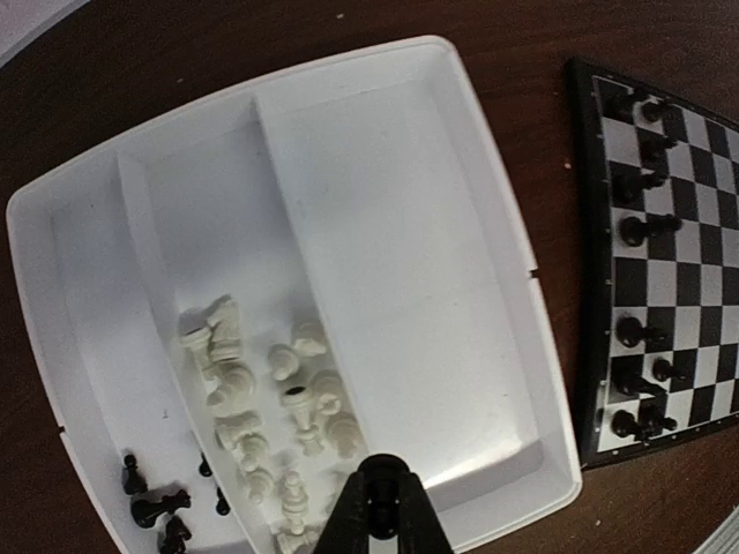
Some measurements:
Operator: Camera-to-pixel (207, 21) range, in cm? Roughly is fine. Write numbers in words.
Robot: twenty centimetres
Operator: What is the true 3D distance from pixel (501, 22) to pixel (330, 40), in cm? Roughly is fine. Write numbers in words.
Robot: twelve centimetres
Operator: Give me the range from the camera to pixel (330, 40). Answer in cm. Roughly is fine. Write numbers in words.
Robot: twenty-one centimetres
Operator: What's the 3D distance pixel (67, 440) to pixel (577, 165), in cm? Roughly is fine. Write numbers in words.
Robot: thirty-five centimetres
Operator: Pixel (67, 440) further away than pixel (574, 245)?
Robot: no
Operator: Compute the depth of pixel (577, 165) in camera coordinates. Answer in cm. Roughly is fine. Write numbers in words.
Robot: twenty-three centimetres
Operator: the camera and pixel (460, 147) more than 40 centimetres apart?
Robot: no
